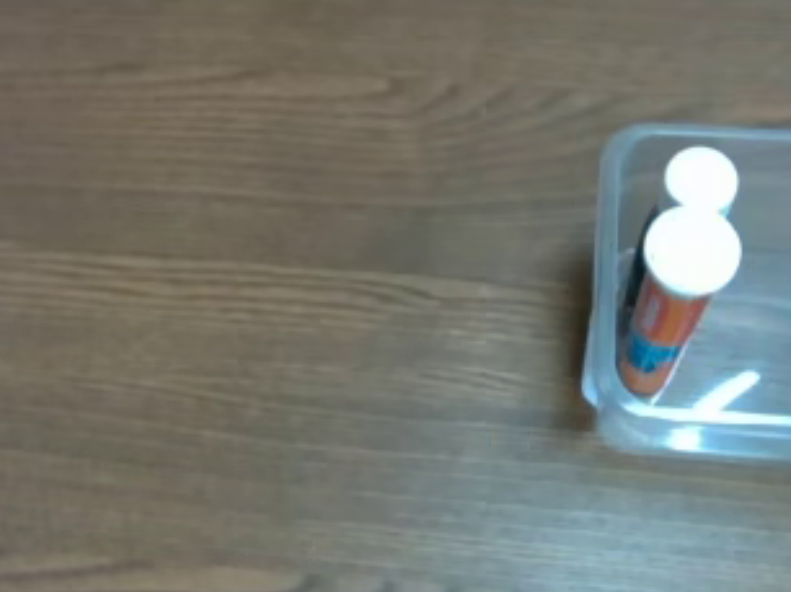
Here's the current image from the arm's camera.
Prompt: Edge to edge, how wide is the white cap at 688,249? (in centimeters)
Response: 3.4cm

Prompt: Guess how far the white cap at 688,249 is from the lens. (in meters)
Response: 0.299m

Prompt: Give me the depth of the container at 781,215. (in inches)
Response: 16.3in

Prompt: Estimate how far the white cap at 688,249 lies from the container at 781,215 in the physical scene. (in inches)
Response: 5.6in

